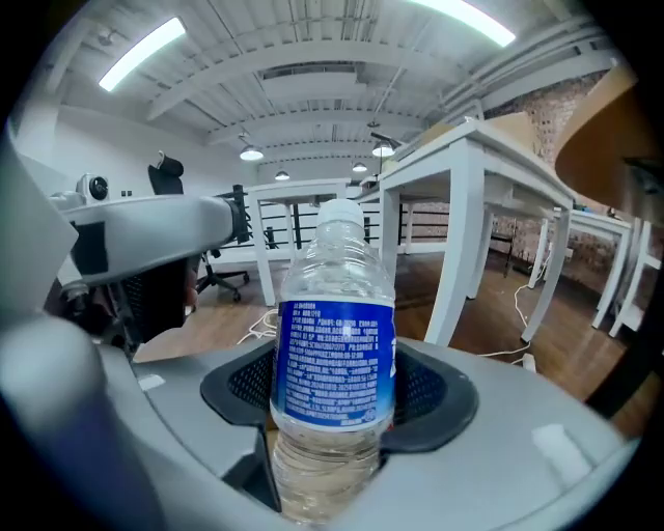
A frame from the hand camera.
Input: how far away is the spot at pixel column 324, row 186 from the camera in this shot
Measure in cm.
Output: About 79.2 centimeters from the camera.
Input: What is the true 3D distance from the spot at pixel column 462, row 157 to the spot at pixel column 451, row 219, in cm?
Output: Somewhere around 13.0 centimeters.
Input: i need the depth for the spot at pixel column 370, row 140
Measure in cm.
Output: 449.8 centimeters, roughly.
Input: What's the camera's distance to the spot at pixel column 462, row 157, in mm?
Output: It's roughly 216 millimeters from the lens.
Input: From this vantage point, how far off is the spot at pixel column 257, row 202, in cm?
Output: That's 81.7 centimeters.
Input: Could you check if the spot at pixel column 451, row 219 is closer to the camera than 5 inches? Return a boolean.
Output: false
